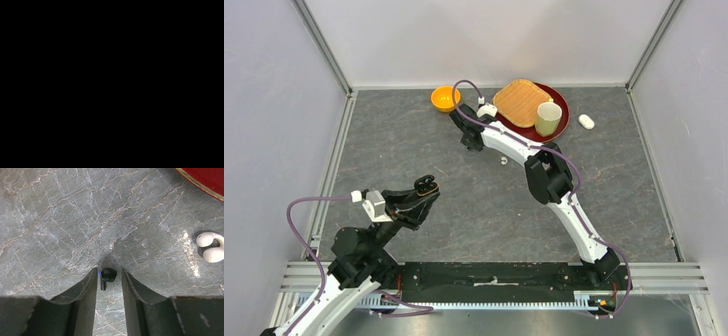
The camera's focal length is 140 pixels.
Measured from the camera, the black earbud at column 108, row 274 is 0.15 metres away.
